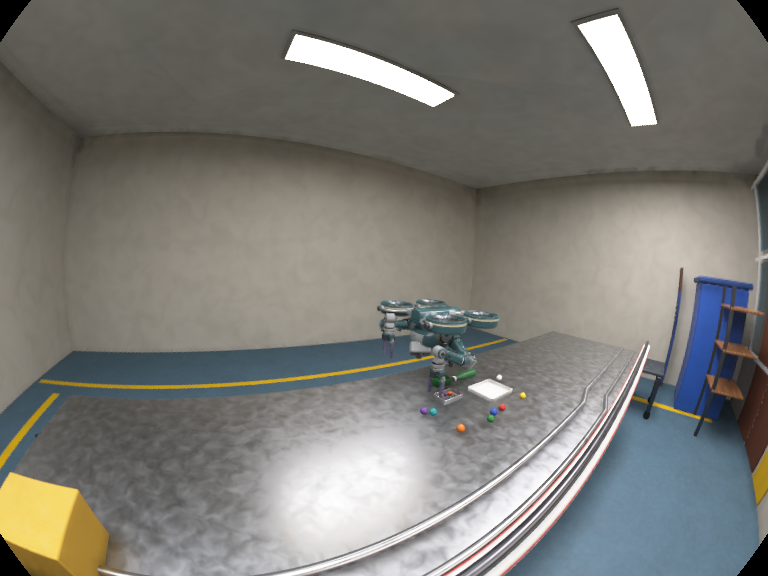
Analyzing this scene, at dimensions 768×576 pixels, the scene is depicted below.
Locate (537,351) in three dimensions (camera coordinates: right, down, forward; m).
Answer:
(1.324, 0.548, 2.073)

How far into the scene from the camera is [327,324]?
4.83 m

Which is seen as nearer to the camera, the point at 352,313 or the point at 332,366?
the point at 332,366

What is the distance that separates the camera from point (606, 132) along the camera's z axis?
236.9 centimetres

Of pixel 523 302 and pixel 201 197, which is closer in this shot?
pixel 201 197

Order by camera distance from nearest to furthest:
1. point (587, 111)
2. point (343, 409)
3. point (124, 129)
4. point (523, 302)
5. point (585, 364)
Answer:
point (343, 409) → point (585, 364) → point (587, 111) → point (124, 129) → point (523, 302)

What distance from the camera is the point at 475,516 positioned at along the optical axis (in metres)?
0.56

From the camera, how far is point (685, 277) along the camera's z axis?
8.050 ft

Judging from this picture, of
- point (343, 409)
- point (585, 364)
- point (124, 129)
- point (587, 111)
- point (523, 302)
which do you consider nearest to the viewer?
point (343, 409)

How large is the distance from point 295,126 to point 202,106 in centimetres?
145.4

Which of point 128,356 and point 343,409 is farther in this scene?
point 128,356

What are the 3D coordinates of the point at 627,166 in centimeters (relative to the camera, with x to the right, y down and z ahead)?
(413.2, -206.2, 302.6)

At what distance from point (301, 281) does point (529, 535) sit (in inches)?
177.49

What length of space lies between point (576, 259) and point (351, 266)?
4.30m

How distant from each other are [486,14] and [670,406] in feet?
16.02

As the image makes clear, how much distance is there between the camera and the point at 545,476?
2.223 ft

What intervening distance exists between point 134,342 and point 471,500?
193.33 inches

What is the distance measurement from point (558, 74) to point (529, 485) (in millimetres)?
3145

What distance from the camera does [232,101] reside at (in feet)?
8.34

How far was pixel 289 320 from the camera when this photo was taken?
4459 millimetres

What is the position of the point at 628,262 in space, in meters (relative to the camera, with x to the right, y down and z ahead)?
(4.219, -0.440, 3.401)

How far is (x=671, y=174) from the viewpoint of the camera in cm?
245.6

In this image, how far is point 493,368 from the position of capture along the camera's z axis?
172.6 cm
